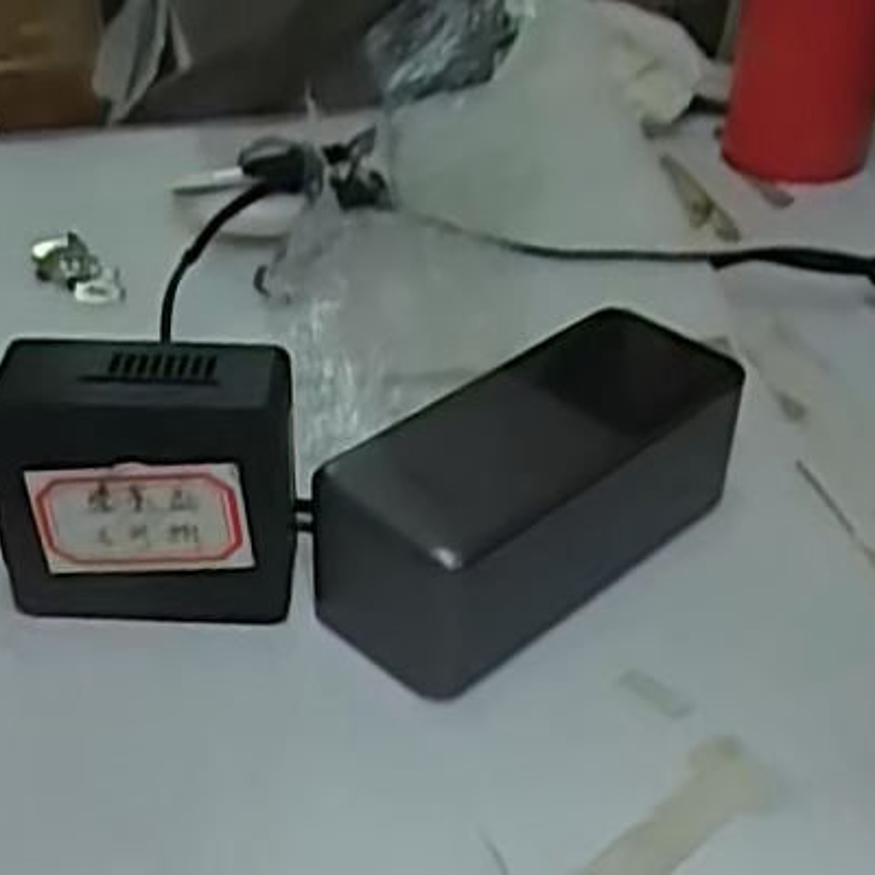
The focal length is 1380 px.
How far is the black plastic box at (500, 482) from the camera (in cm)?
39.3
